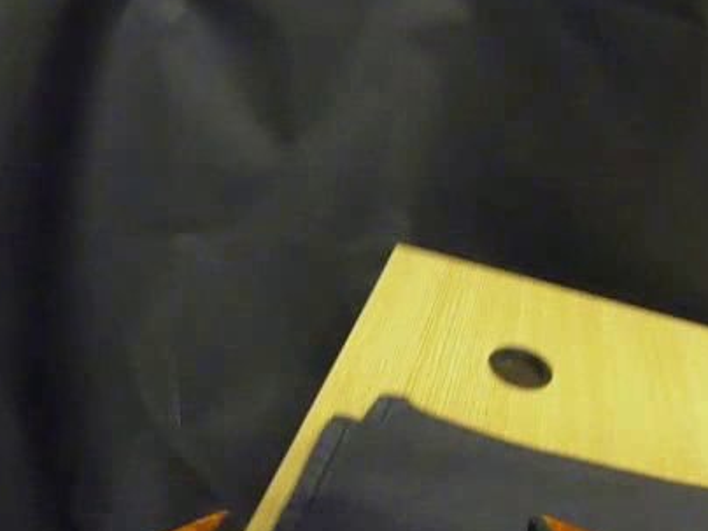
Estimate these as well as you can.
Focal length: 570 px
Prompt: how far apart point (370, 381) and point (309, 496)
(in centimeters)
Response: About 13.9 cm.

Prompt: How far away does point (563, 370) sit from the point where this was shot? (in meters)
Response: 0.464 m.

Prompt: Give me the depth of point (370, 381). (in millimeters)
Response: 428 mm or so.

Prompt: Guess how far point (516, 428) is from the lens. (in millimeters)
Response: I'd say 395 mm.

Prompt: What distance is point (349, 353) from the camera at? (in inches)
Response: Its depth is about 18.1 in.

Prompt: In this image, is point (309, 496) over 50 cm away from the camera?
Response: no

